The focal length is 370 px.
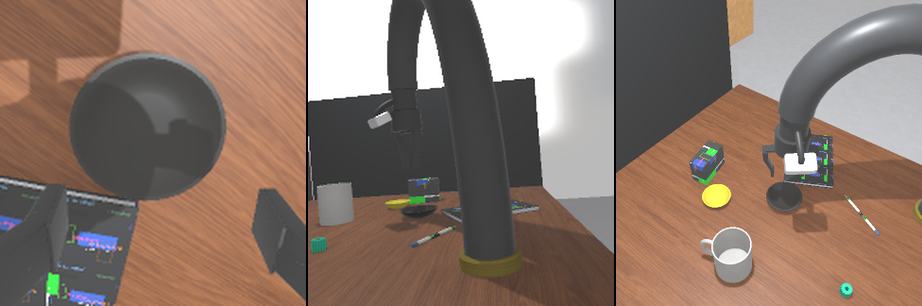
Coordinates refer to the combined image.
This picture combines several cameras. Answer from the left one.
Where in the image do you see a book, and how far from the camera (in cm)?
[82, 273], 29.5 cm

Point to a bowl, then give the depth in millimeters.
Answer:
(147, 126), 253 millimeters

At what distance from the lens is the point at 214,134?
24.3 cm

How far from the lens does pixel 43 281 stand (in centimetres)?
29.8

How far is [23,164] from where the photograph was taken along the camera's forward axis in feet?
0.866

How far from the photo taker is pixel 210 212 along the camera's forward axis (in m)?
0.288

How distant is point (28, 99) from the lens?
0.802 ft
